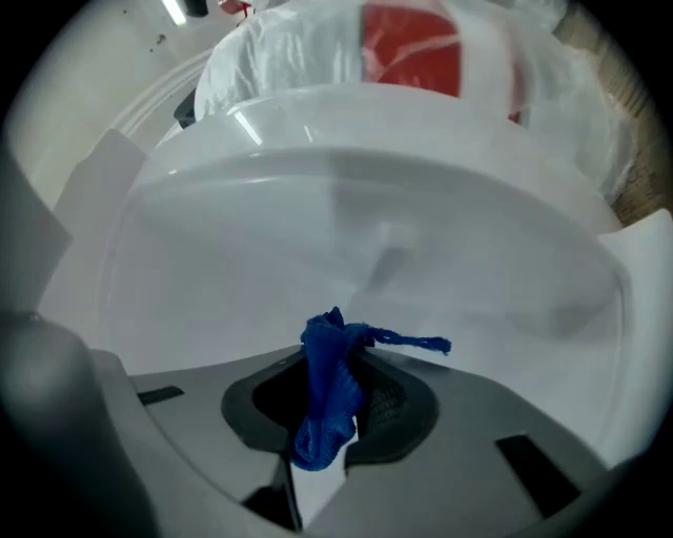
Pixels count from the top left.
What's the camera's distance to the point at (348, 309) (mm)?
It's roughly 175 mm from the lens.
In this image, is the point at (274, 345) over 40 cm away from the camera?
no
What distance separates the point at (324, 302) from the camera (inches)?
Approximately 7.2 in.
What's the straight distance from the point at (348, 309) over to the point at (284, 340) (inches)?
Looks like 3.3 in.
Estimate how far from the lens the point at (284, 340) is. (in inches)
Its depth is about 6.8 in.
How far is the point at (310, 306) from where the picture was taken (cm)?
Maybe 18.2 cm.
